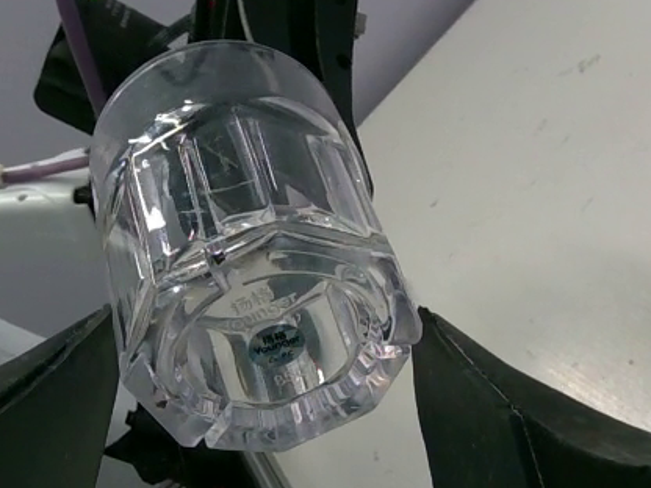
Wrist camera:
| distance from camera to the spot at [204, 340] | 13.2 cm |
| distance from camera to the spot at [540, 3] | 77.7 cm |
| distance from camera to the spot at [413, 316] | 13.8 cm |
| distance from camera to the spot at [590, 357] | 48.8 cm |
